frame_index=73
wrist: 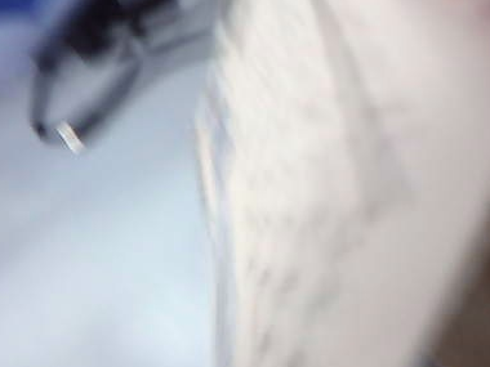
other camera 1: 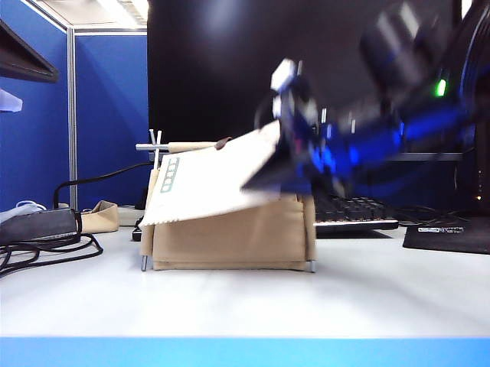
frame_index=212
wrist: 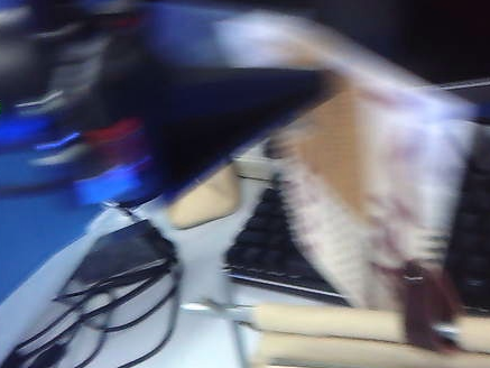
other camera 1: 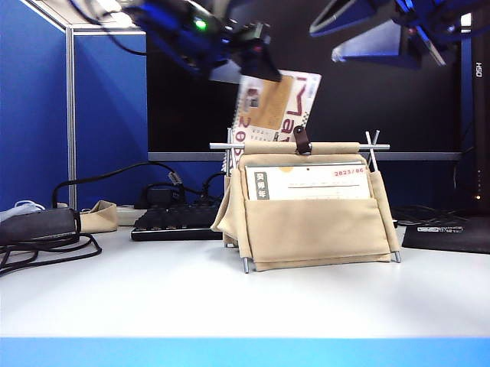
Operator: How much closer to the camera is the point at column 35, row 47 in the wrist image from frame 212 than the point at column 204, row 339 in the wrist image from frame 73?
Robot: 0.053 m
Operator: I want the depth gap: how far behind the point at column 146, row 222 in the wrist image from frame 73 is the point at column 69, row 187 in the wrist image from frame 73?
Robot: 0.047 m
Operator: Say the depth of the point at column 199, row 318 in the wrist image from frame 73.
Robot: 0.236 m
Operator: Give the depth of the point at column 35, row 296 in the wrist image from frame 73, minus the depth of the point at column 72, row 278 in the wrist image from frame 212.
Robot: -0.272 m
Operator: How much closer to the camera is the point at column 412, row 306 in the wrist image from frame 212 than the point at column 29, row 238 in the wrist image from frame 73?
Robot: 0.115 m
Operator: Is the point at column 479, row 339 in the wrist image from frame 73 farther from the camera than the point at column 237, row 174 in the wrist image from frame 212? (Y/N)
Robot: N
